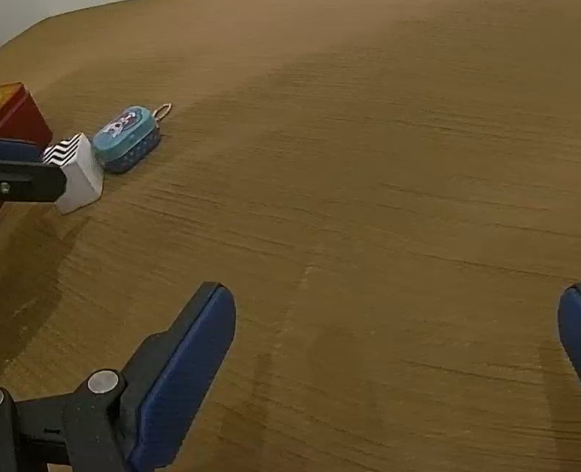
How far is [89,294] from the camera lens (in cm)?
20.7

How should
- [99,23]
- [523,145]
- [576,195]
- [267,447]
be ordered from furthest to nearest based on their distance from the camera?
[99,23] → [523,145] → [576,195] → [267,447]

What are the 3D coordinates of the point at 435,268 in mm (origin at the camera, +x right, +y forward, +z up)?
(54, 165, -13)

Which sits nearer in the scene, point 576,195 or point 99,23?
point 576,195

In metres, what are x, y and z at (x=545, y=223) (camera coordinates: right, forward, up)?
(0.101, 0.160, 0.003)

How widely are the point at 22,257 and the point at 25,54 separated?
45.5cm

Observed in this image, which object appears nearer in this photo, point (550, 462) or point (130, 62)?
point (550, 462)

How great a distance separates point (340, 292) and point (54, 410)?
0.378 ft

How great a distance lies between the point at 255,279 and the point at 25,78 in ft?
1.504

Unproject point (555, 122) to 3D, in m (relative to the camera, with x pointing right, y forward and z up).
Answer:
(0.131, 0.192, 0.055)

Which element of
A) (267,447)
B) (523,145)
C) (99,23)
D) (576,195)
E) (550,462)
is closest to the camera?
(550,462)

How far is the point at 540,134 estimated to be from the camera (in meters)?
0.190

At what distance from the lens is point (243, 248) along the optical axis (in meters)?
0.198

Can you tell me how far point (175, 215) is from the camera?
0.736ft

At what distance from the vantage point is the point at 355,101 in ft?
0.801

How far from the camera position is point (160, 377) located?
0.290 feet

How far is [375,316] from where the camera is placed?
16.0 centimetres

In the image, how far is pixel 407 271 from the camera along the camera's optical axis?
16.8cm

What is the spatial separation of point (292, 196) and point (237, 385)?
0.300ft

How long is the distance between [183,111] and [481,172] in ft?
0.638

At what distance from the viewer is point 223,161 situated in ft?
0.792

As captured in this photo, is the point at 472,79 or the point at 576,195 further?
the point at 472,79

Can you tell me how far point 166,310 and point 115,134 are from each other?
4.73 inches
